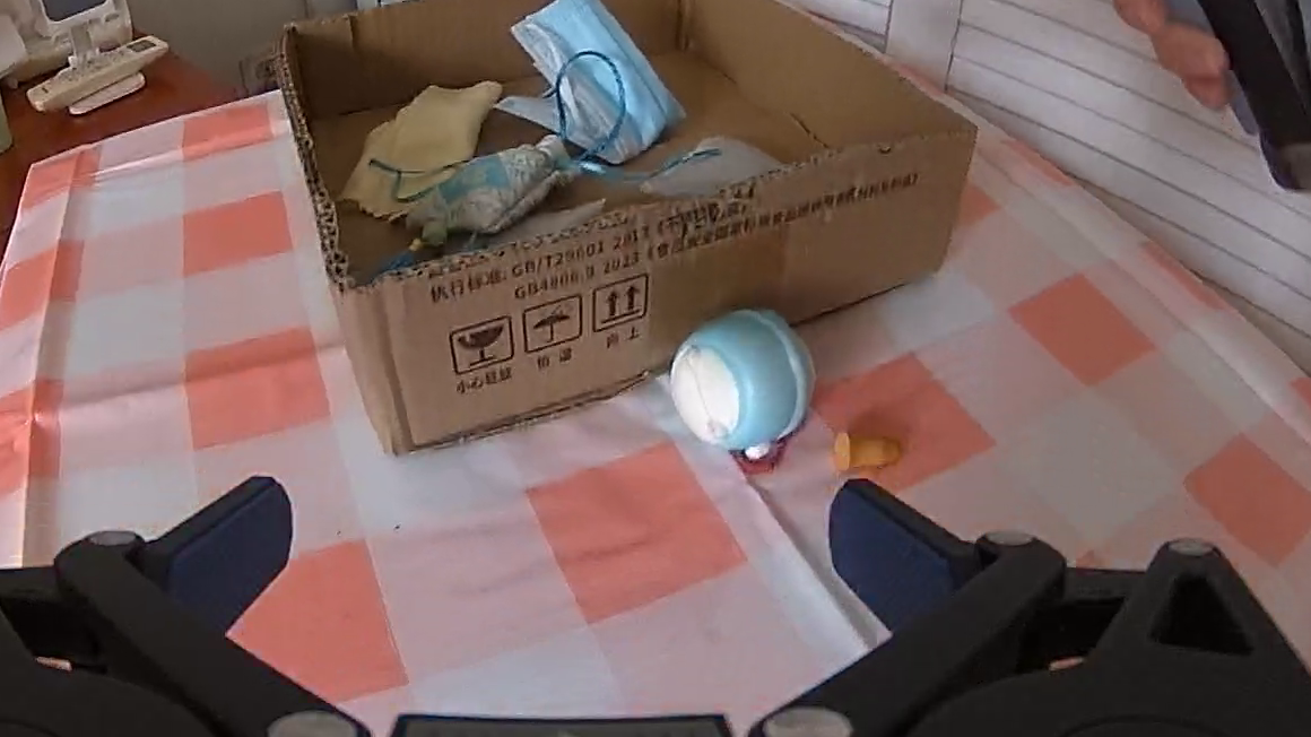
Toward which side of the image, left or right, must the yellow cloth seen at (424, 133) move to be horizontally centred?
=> right
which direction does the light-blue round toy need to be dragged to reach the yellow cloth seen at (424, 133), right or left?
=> left
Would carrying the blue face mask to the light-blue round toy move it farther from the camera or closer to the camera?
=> closer
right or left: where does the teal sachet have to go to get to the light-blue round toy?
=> right
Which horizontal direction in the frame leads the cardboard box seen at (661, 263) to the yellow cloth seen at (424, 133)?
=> left
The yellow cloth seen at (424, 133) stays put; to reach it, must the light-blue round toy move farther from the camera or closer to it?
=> farther
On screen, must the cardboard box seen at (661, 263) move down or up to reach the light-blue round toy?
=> down
